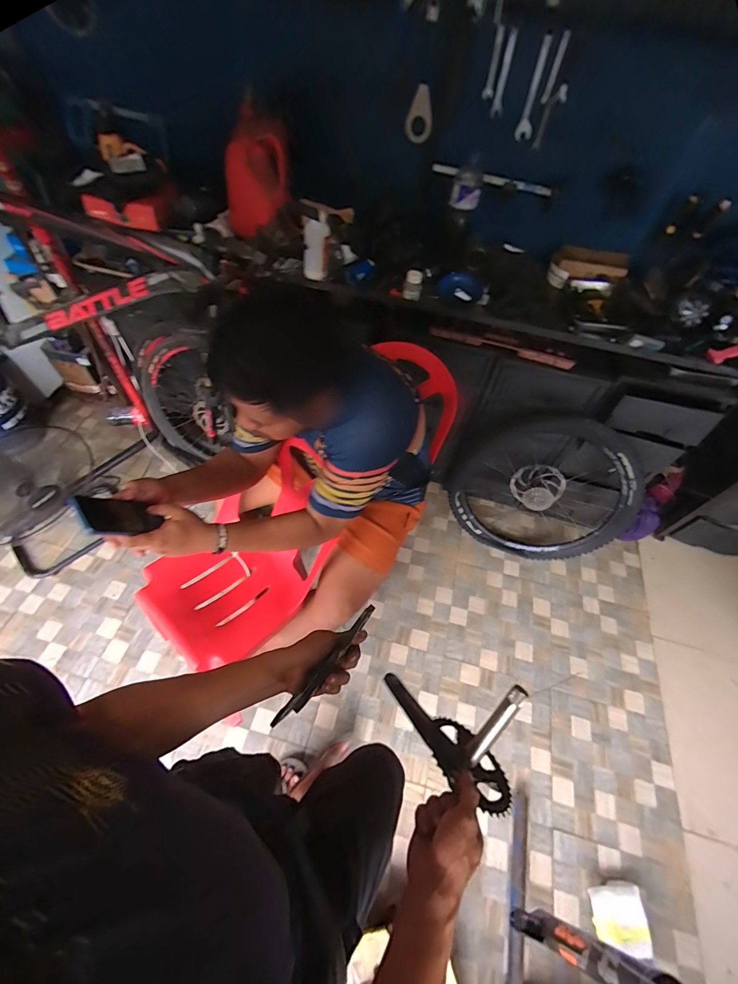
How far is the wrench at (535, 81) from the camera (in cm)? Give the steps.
Edges: (552, 36), (520, 141)
Actual size across the line of sight ≈ 29.9 cm
Apparent size = √((552 − 520)² + (141 − 36)²) = 110 px
Focal length ≈ 370 px
Depth = focal length × actual size / apparent size = 370 × 29.9 / 110 = 100.6 cm
